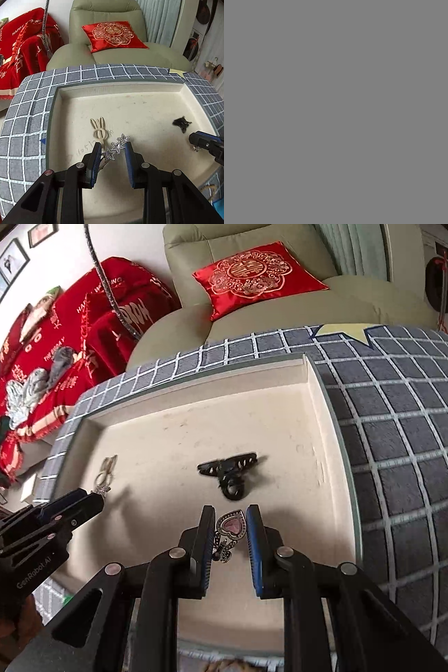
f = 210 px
[INFO] pixel (115, 602) range from camera: 5 centimetres
[INFO] Euclidean the heart pendant seen at (231, 527)–pixel (188, 419): 12 centimetres
[INFO] closest to lens, pixel (336, 314) or the heart pendant seen at (231, 527): the heart pendant seen at (231, 527)
